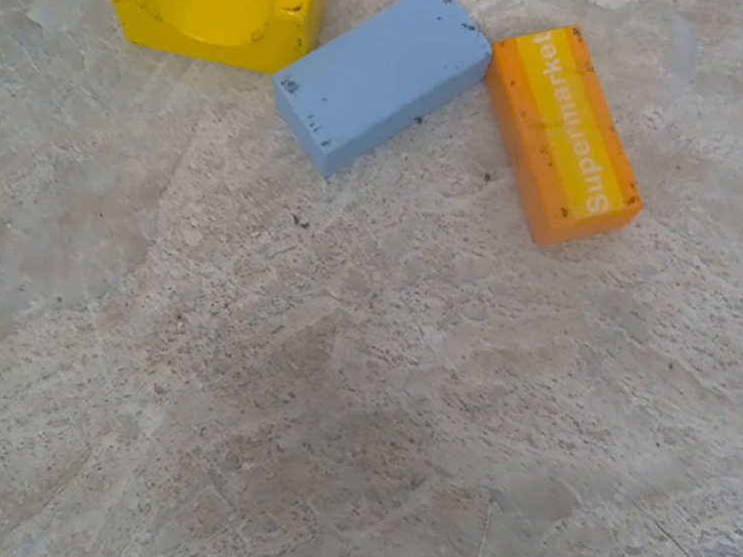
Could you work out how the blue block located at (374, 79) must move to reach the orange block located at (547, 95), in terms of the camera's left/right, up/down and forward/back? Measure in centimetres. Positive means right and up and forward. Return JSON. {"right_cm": 5.1, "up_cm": -0.4, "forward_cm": 0.1}
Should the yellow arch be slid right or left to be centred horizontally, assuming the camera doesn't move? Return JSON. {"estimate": "right"}
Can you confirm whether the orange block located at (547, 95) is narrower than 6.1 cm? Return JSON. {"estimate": true}
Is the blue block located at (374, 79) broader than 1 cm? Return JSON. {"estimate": true}
